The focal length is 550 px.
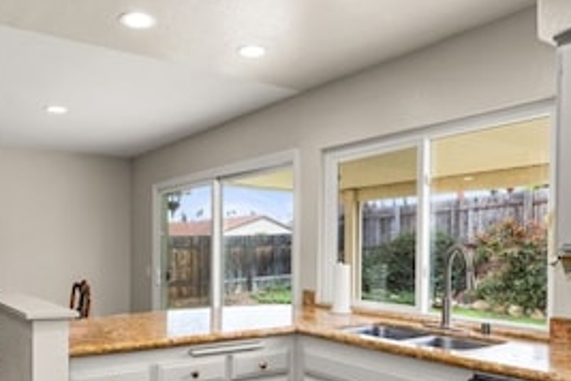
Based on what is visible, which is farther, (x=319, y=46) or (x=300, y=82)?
(x=300, y=82)

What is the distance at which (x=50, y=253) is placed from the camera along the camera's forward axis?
572 centimetres

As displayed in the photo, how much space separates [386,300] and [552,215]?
1.20m

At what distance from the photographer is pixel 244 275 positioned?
15.7 feet

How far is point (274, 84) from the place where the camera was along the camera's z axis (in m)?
3.72

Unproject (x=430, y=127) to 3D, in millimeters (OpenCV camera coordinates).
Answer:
(755, -316, 3113)

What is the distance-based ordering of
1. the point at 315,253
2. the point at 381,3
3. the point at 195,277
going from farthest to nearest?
the point at 195,277 → the point at 315,253 → the point at 381,3

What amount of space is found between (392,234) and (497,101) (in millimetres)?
985

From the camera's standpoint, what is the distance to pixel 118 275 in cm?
623

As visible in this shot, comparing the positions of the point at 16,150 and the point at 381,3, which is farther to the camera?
the point at 16,150

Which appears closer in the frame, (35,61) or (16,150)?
(35,61)

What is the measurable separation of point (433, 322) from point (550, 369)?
108 centimetres

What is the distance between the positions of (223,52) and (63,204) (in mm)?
3591

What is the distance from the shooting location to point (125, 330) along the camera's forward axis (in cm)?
241

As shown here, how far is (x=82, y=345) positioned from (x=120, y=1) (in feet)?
4.93

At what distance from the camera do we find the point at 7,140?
521cm

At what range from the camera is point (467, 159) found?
3.02 m

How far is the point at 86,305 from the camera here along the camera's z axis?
15.6 ft

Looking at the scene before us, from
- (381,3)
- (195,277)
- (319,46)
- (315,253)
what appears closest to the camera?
(381,3)

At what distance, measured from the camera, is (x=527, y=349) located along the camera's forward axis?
228 cm

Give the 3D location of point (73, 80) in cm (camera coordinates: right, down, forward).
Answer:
(-140, -70, 354)

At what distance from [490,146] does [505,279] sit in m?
0.67

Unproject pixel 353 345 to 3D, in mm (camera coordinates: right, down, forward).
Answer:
(291, 701, 2431)
